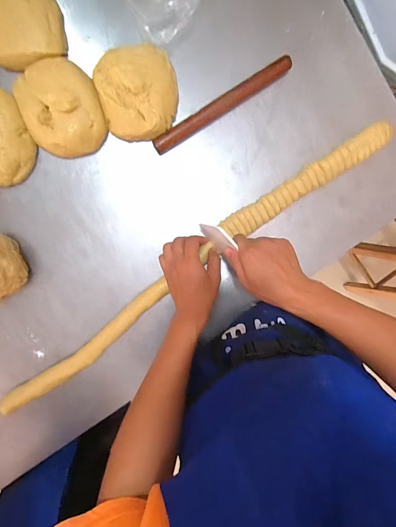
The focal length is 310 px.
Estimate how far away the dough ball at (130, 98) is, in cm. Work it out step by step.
Opposite edges: (135, 43), (135, 141)
Actual span ≈ 16.5 cm
Span in pixels = 141 - 43 = 98 px
Distance = focal length × actual span / span in pixels = 310 × 16.5 / 98 = 52.2 cm
